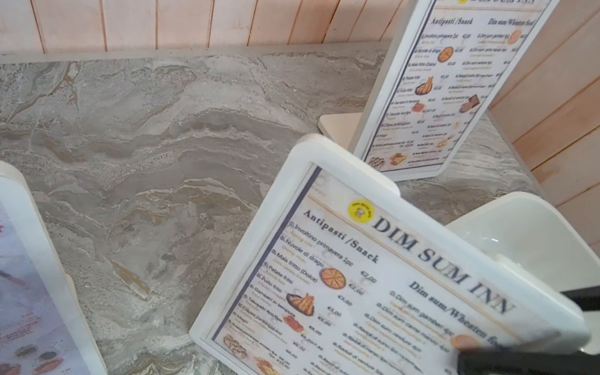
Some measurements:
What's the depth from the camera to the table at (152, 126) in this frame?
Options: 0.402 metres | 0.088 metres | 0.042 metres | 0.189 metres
0.402 metres
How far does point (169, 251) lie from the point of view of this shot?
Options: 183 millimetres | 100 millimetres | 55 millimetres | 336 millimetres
336 millimetres
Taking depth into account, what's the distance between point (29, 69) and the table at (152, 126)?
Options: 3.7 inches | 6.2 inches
6.2 inches
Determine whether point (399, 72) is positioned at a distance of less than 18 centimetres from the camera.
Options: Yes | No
No
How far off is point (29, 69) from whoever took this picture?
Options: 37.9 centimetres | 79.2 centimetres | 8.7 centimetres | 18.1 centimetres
37.9 centimetres
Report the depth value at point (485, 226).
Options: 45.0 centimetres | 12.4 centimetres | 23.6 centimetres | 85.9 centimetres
45.0 centimetres
